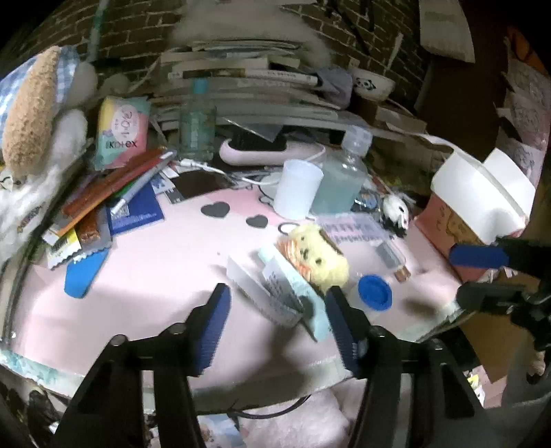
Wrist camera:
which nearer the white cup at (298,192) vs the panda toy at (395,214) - the white cup
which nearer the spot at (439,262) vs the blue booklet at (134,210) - the blue booklet at (134,210)
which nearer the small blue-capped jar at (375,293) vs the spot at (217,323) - the spot at (217,323)
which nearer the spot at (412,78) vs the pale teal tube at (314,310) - the pale teal tube at (314,310)
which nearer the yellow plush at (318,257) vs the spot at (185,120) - the yellow plush at (318,257)
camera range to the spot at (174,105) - 9.6 inches
